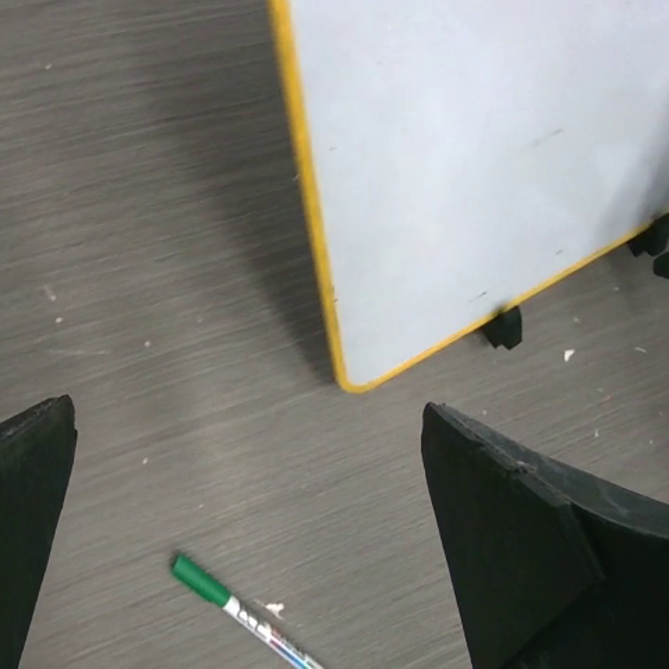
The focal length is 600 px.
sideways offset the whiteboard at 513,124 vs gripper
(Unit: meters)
right 0.133
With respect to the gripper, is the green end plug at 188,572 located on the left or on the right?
left
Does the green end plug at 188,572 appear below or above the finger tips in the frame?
below
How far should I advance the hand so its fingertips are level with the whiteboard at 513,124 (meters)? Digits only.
0.195
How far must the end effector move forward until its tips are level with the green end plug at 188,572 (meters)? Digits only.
0.045
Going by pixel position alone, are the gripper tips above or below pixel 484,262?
below
